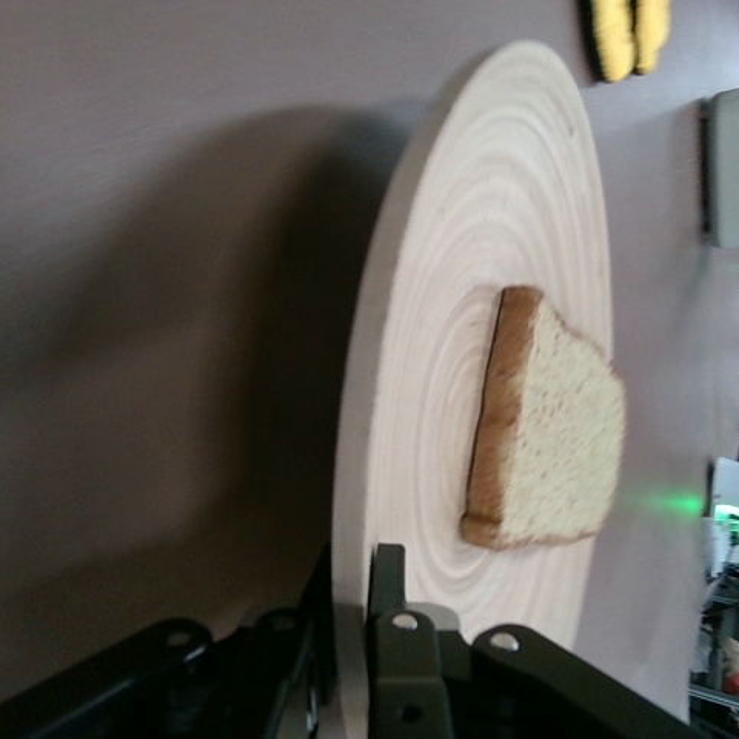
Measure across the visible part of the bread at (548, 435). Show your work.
True size ≈ 9.8 cm
Opposite edges: (531, 544), (567, 326)
Size in pixels = √((567 − 531)² + (544 − 326)²) = 221 px
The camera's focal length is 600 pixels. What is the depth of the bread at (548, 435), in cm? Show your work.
Depth = focal length × true size ÷ size in pixels = 600 × 9.8 ÷ 221 = 26.6 cm
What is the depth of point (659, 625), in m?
0.740
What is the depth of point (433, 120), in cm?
15.9
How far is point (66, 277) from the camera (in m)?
0.141
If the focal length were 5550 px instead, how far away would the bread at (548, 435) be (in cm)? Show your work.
Depth = focal length × true size ÷ size in pixels = 5550 × 9.8 ÷ 221 = 246.1 cm
